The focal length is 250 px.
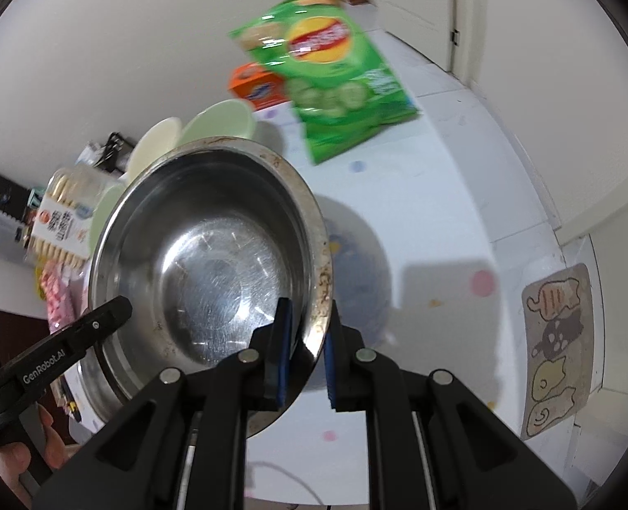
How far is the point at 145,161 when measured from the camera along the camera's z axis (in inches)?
12.43

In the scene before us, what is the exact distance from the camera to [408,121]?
229 mm

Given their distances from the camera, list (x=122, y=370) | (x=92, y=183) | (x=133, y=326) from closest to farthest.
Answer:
(x=122, y=370)
(x=133, y=326)
(x=92, y=183)

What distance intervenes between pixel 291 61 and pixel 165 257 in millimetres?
208

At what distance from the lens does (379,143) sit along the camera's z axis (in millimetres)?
234

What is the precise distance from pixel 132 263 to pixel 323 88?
8.78 inches

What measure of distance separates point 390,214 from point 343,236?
0.047 meters

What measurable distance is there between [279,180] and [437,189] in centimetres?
15.8

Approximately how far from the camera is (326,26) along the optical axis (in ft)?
0.555

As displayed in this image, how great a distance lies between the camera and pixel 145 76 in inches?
23.36

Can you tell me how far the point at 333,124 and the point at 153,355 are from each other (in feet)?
0.818

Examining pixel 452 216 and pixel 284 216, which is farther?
pixel 452 216

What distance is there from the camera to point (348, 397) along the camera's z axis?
0.218 ft

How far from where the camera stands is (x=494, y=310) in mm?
170

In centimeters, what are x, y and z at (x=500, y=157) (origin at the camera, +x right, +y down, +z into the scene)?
(81.5, -40.8, 82.0)

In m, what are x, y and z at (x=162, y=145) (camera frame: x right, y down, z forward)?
(-0.230, -0.165, 0.311)

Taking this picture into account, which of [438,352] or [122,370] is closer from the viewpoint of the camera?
[122,370]

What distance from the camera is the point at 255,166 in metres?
0.130

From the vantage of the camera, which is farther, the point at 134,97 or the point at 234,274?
the point at 134,97

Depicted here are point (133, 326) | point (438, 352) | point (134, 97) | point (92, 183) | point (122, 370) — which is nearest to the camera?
point (122, 370)

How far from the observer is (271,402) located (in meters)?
0.067

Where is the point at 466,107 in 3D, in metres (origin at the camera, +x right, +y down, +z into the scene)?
(0.751, -0.697, 0.914)

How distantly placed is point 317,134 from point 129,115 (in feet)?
3.332
